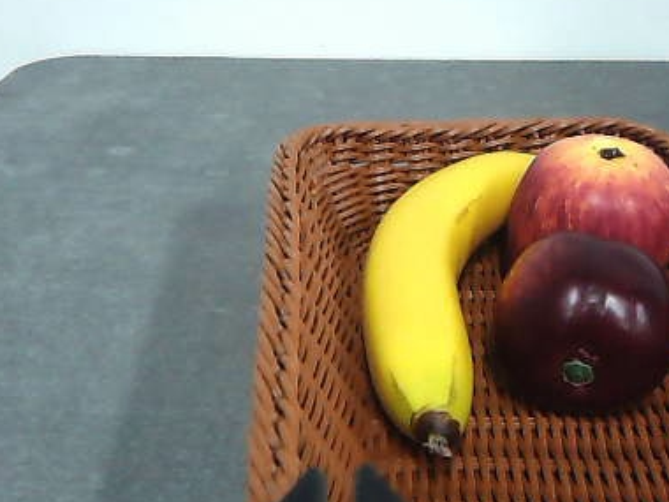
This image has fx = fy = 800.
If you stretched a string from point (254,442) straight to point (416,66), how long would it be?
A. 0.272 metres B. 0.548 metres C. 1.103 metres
B.
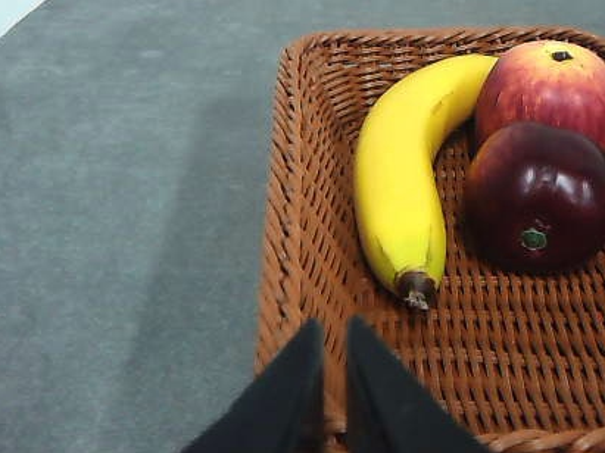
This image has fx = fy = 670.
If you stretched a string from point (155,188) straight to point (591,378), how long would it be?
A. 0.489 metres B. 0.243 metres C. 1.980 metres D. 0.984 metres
B.
